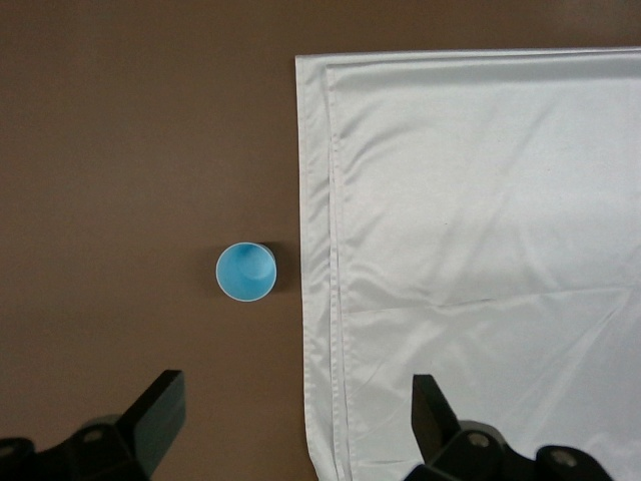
Is the blue cup located on the left relative to the gripper in this image?
Answer: yes
Compute the depth of the blue cup in camera coordinates. In centimetres, please. Digits only.
Answer: 57.3
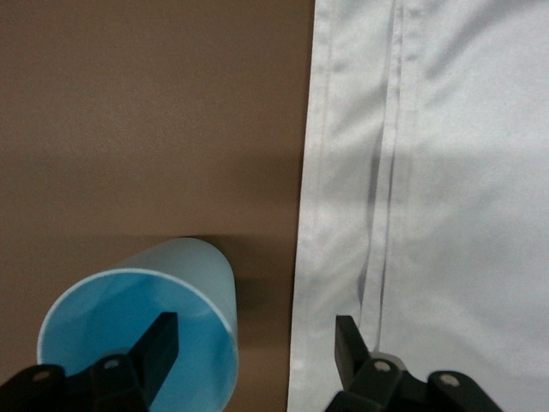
Is the blue cup located on the left relative to the gripper in this image?
Answer: yes
Compute the depth of the cloth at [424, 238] in camera coordinates. In centimetres, please. Digits only.
Answer: 20.4
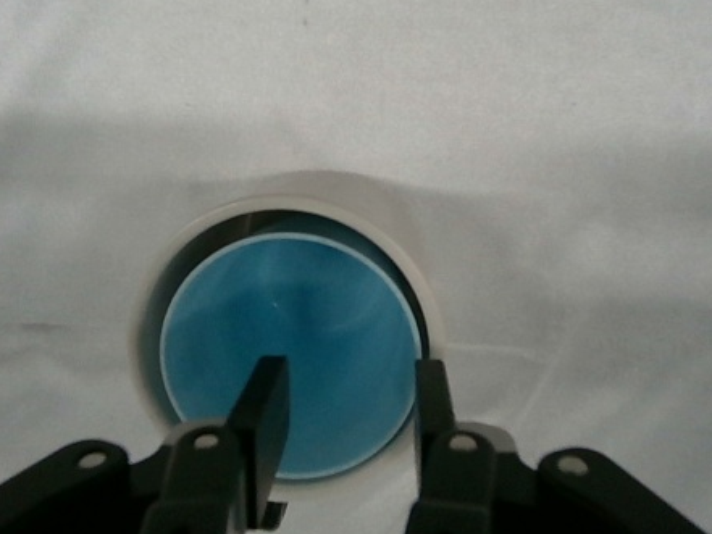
Is the cloth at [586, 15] located on the left relative to the gripper in this image?
Answer: no
Compute the depth of the cloth in camera coordinates. In centimetres, please. Digits only.
Answer: 24.7
